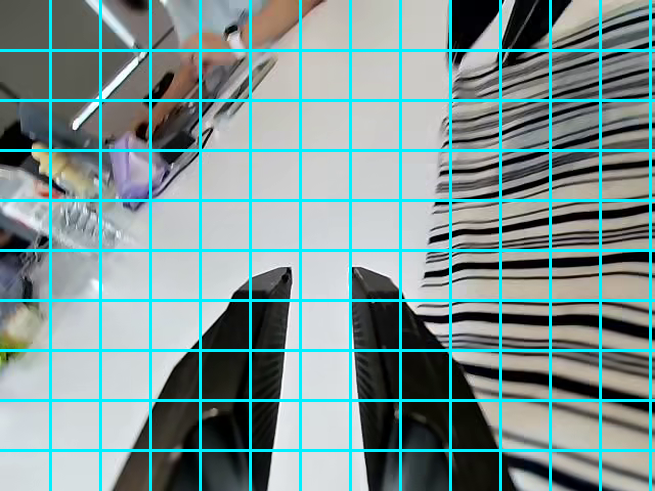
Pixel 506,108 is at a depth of 8.2 inches.
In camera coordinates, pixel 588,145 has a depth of 6.4 inches.
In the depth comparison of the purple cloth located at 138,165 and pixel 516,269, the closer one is pixel 516,269.
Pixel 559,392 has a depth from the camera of 4.4 inches.
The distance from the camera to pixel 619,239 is 5.1 inches.
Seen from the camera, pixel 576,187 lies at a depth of 6.0 inches.
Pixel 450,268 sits 6.5 inches from the camera.
